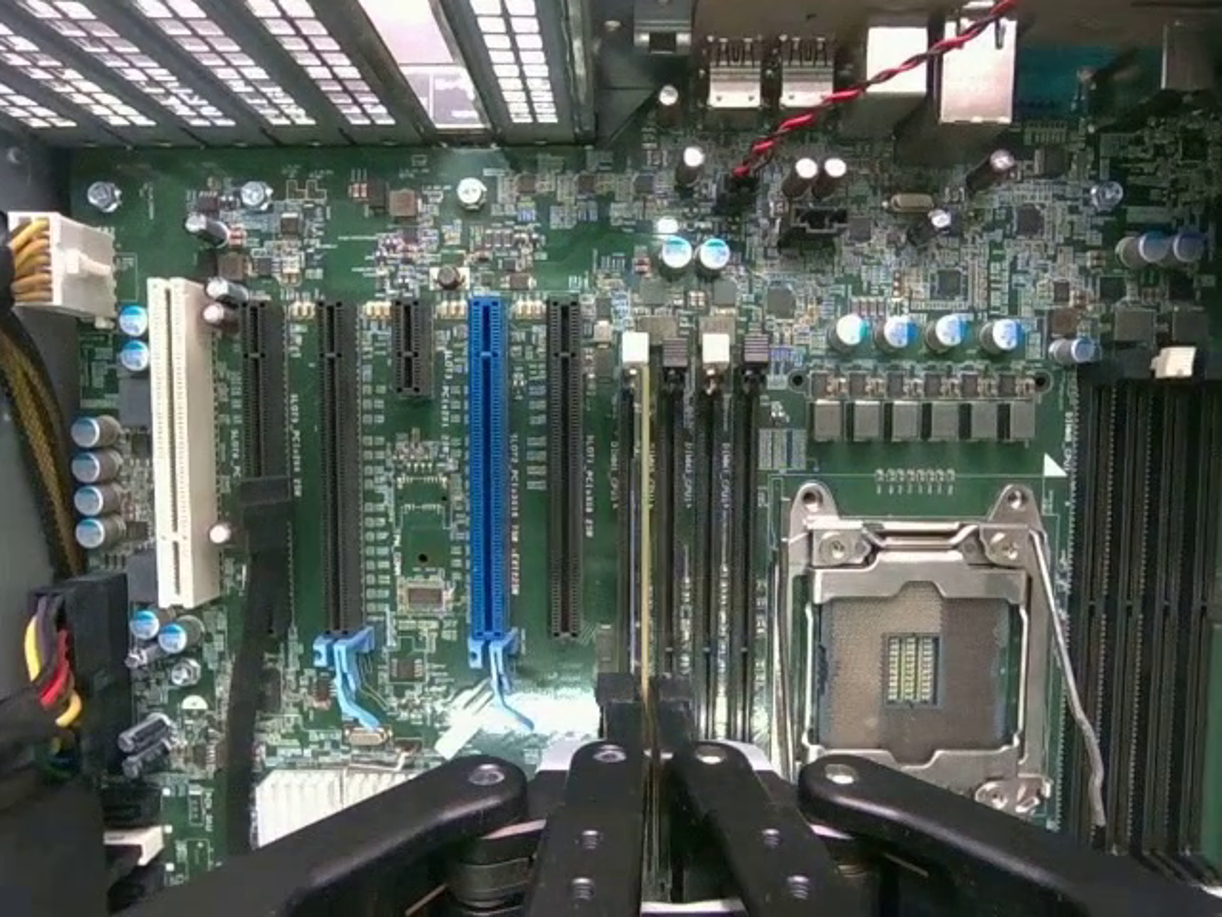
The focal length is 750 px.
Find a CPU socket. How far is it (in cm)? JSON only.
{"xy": [913, 621], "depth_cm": 20.5}
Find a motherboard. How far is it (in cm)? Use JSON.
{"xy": [579, 415], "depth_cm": 20.0}
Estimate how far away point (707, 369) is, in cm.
19.2
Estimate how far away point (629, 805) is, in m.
0.093
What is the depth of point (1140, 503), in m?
0.204
